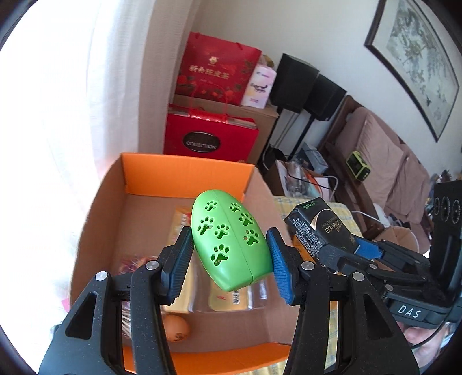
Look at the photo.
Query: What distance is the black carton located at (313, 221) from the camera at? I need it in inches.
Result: Approximately 5.6 inches.
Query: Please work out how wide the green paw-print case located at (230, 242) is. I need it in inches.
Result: 1.6 inches wide.
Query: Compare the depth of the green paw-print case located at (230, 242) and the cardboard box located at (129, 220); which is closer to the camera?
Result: It looks like the green paw-print case is nearer.
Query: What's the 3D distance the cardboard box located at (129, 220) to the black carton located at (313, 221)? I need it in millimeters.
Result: It comes to 282 millimeters.
